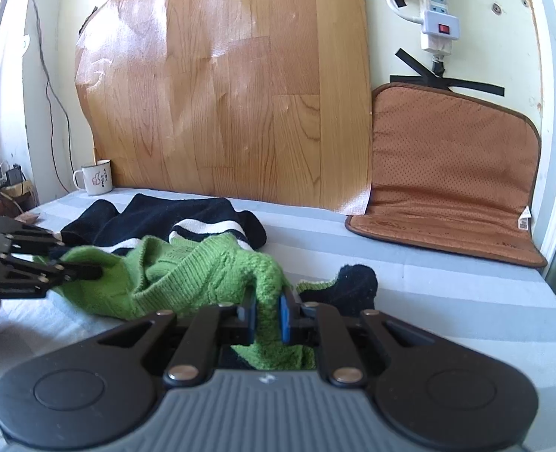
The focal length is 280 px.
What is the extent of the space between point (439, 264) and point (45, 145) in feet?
3.363

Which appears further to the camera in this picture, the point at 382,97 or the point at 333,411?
the point at 382,97

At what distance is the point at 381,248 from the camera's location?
33.3 centimetres

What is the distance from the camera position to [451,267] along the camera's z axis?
0.273m

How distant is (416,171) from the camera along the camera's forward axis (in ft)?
1.230

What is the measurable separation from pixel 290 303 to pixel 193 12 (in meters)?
0.576

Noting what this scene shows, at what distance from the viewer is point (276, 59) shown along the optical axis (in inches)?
15.60

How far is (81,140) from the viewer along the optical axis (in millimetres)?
648

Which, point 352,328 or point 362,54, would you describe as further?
point 362,54

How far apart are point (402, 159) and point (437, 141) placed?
6.3 centimetres

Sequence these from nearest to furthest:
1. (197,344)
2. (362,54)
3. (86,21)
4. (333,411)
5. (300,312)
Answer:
1. (333,411)
2. (197,344)
3. (300,312)
4. (362,54)
5. (86,21)

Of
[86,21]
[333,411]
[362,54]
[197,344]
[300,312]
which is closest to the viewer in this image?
[333,411]

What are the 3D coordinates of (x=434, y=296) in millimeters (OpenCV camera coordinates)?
(153, 68, 233)

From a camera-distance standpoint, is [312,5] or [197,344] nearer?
[197,344]

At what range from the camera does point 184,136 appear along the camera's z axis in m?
0.504

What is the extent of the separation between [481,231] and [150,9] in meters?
0.772

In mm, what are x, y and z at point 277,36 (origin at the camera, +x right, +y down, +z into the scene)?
(4, -316, 385)

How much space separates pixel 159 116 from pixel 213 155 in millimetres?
160

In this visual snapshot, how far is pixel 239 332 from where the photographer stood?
88 mm

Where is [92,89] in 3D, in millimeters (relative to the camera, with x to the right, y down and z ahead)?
(-487, -367, 547)

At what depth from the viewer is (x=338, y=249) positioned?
1.104 ft

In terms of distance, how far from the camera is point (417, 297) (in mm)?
236

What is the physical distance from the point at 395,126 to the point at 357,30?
165 millimetres
